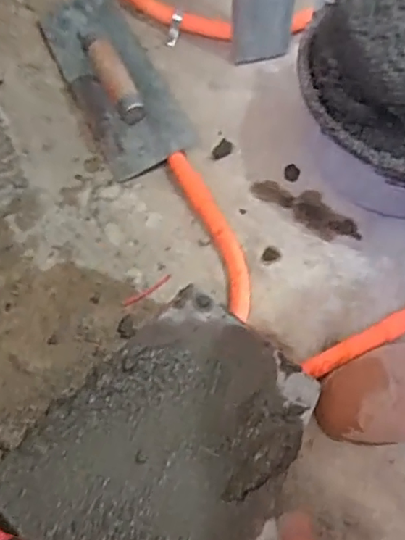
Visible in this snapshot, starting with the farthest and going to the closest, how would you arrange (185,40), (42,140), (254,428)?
(185,40) > (42,140) > (254,428)

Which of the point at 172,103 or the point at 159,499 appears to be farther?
the point at 172,103

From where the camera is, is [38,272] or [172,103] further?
[172,103]

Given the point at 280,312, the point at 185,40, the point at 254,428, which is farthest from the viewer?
the point at 185,40

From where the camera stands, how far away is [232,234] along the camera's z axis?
638 mm

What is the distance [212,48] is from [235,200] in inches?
9.45

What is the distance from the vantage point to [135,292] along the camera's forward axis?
0.614m

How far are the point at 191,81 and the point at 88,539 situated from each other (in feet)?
1.863

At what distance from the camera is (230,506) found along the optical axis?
0.420m

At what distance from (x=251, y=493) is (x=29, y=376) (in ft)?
0.861

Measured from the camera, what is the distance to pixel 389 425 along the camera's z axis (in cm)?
52.0

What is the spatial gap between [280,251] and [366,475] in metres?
0.253

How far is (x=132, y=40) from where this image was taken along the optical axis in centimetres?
75.3

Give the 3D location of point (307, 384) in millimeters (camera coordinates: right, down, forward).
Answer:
(88, 97, 472)

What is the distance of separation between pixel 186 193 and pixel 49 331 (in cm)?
22.1

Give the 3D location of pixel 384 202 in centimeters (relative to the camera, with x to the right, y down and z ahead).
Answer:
(21.1, -7.7, 67.4)

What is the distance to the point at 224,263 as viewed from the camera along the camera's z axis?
0.631m

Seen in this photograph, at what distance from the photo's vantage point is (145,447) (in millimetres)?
447

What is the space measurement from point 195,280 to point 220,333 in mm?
141

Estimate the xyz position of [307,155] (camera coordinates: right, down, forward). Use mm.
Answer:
(129, -140, 714)

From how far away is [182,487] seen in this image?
1.412 feet

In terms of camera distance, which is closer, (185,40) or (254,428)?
(254,428)

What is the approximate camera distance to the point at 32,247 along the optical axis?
0.629 m
